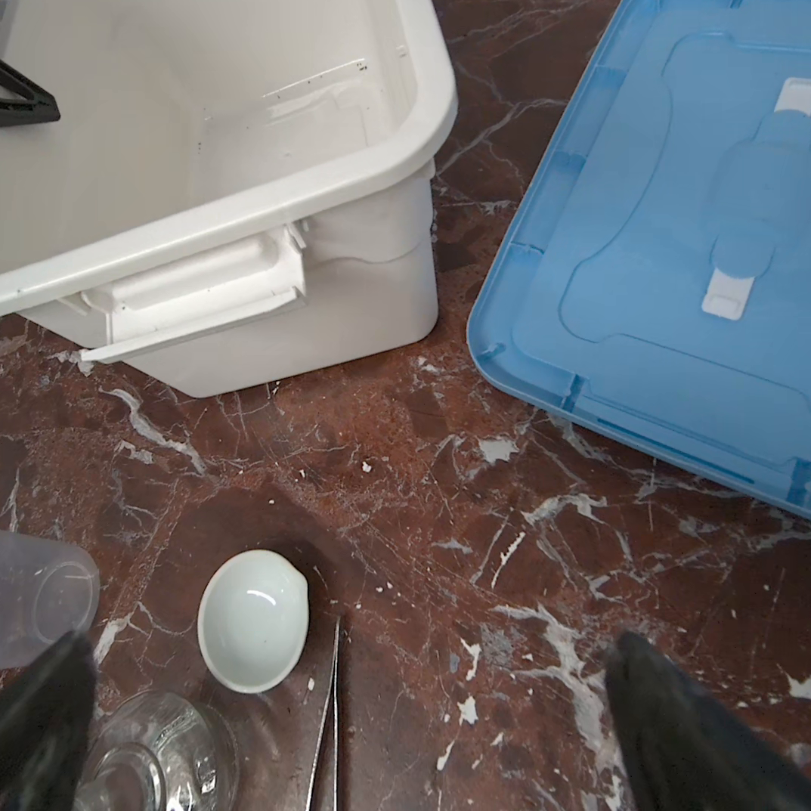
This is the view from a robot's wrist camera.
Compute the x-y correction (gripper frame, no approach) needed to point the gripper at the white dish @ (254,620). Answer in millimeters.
To line the gripper up with the white dish @ (254,620) in its own frame, it should move 48 mm left and 163 mm down.
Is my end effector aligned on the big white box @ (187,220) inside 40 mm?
No.
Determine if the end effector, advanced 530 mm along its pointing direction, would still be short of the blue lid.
No.
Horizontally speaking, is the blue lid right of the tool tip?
Yes.
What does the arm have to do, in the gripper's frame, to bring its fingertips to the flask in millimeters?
The TCP reaches the flask after a tool-frame translation of 86 mm left, 176 mm down and 74 mm forward.
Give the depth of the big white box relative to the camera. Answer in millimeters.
The camera is separated from the big white box by 202 mm.
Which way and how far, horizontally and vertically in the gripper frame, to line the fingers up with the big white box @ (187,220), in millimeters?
To line the gripper up with the big white box @ (187,220) in its own frame, it should move 59 mm left and 44 mm up.
